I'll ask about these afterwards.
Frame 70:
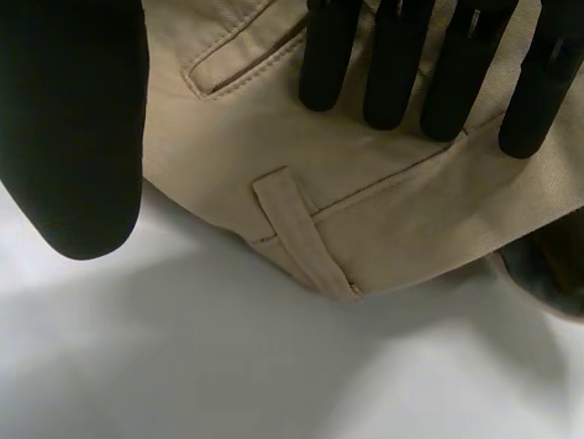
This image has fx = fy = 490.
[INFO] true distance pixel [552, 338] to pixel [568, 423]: 0.043 m.
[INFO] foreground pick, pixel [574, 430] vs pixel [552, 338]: Pixel [574, 430].
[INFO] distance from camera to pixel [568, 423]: 0.189 m.
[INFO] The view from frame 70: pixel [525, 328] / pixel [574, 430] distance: 0.045 m.
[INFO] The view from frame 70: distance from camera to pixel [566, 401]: 0.198 m.
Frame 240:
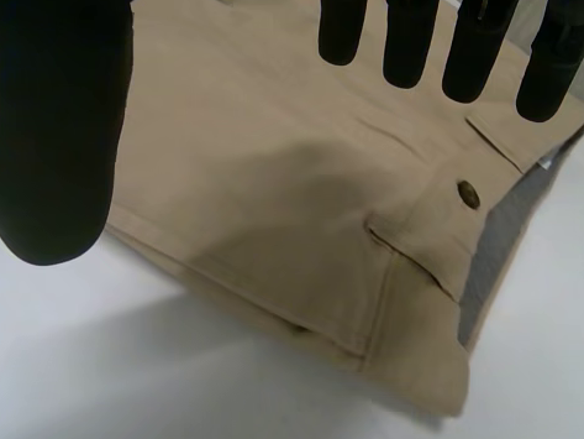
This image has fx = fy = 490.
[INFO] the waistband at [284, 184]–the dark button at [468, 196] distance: 0.119 m.
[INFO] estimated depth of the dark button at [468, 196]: 0.271 m.
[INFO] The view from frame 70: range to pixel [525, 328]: 0.212 m.
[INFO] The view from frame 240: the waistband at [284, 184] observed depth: 0.214 m.
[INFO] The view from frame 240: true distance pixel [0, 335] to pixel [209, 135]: 0.112 m.
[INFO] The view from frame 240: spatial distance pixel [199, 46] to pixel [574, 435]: 0.266 m.
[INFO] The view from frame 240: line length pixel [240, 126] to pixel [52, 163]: 0.162 m.
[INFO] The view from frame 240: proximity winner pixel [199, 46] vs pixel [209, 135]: Pixel [209, 135].
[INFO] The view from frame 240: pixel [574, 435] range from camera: 0.207 m.
